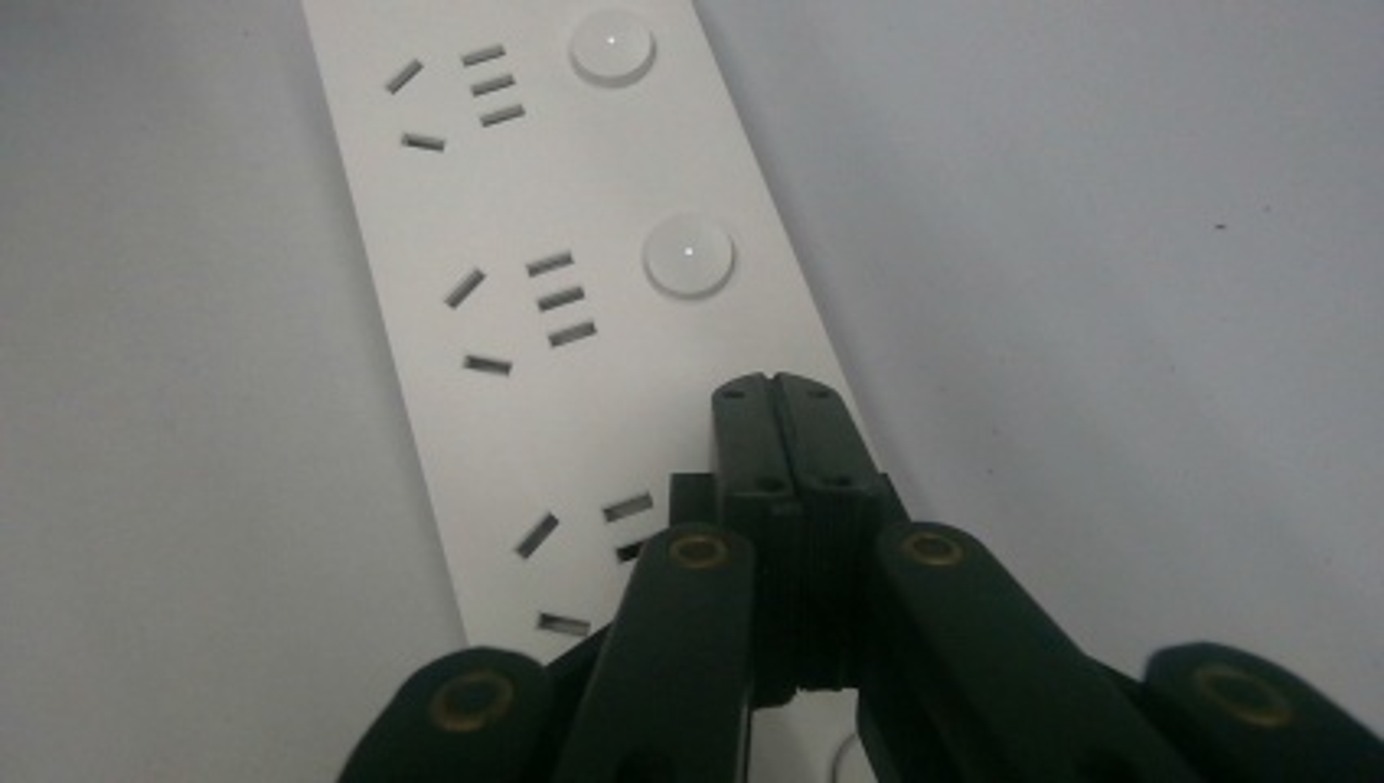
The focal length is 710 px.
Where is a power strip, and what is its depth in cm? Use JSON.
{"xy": [592, 288], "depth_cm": 11.7}
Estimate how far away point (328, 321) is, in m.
0.148
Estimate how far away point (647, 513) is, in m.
0.108
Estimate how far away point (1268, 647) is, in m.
0.134
